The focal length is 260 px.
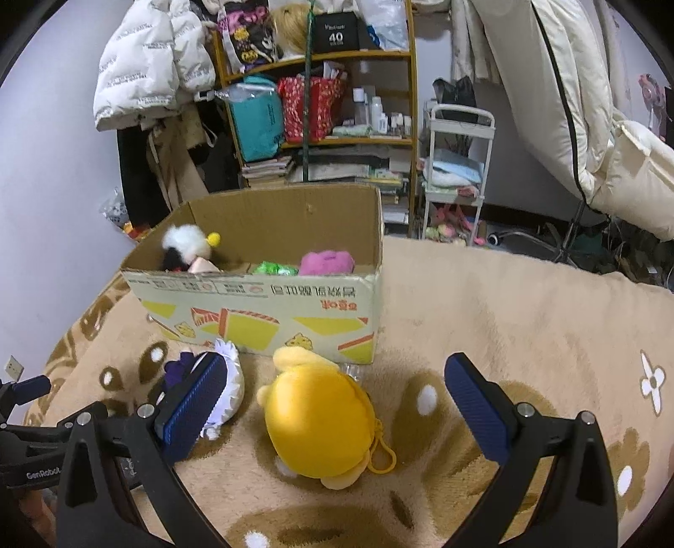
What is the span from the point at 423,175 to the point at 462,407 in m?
0.842

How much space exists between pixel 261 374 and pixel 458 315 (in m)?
0.214

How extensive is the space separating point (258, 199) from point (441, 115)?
23.82 inches

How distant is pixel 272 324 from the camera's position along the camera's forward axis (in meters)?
0.201

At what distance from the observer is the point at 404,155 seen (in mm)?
876

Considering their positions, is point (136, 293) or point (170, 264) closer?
point (136, 293)

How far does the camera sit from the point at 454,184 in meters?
0.703

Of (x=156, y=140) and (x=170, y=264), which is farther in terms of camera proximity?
(x=156, y=140)

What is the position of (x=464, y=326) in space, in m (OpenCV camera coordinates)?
(0.138, 0.049, 0.251)

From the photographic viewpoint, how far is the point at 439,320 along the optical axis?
262mm

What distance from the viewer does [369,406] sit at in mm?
171

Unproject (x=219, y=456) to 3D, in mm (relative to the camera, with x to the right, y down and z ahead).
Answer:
(-101, 154, 171)

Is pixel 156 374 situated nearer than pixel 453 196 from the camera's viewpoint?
Yes

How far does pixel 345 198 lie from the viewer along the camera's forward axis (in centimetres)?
27.1

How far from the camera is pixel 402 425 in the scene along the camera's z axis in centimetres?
18.7

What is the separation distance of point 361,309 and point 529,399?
0.188m

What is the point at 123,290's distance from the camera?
347 millimetres
